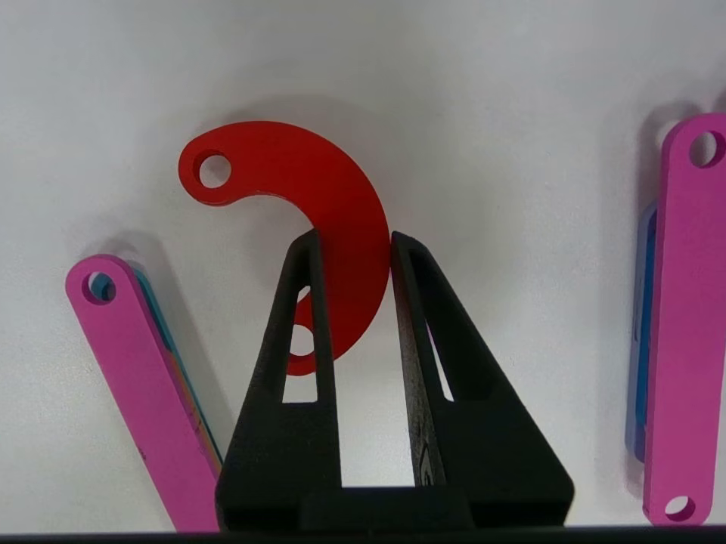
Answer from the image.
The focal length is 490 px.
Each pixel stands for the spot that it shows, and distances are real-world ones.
Query: Determine the distance from the spot at pixel [202, 412] to the spot at pixel [725, 75].
Result: 7.2in
Query: Determine the distance from the spot at pixel [181, 416] to the spot at pixel [61, 175].
Result: 3.2in
Query: Determine the distance from the spot at pixel [348, 465] to the spot at pixel [258, 190].
Result: 3.8in
Query: Of the spot at pixel [202, 412] and the spot at pixel [258, 190], which has the smaller depth?
Result: The spot at pixel [258, 190]
Query: From where this photo was taken, how far away is the spot at pixel [61, 175]?
Result: 5.3in
